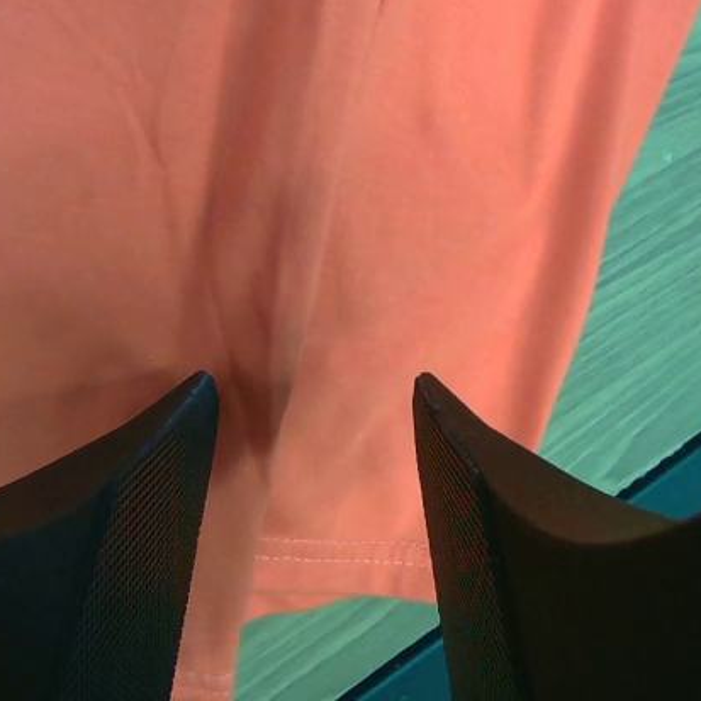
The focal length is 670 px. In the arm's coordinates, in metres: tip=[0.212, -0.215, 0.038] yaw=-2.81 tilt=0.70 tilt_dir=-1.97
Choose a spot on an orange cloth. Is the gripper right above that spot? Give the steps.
Orange cloth: pixel (297, 141)
Where the gripper would land: (271, 350)
Offset right in the image ≈ 0.008 m
Offset up in the image ≈ 0.051 m
Image right, in the arm's axes = (cos(yaw), sin(yaw)) = (cos(-2.81), sin(-2.81)) = (-0.946, -0.326)
Image up, in the arm's axes = (-sin(yaw), cos(yaw)) = (0.326, -0.946)
Move = offset right · image right + offset up · image up = 0.008 · (-0.946, -0.326) + 0.051 · (0.326, -0.946) = (0.009, -0.051) m
Target = tip + move = (0.212, -0.215) + (0.009, -0.051) = (0.221, -0.266) m
Length of the move = √(0.009² + (-0.051)²) = 0.052 m
Lined up (within 0.02 m)? 0.052 ≥ 0.02, so no
